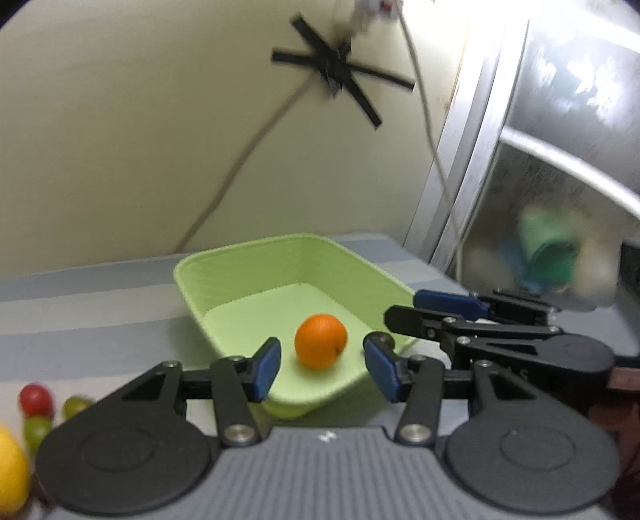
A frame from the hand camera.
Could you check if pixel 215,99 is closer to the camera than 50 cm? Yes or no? Yes.
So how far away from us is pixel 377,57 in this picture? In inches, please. 13.3 in.
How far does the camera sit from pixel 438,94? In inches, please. 16.9 in.
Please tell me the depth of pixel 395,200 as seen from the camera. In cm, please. 52.1 cm.
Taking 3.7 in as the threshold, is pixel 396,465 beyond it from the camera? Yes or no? No.
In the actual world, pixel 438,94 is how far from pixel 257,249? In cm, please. 41.9 cm.
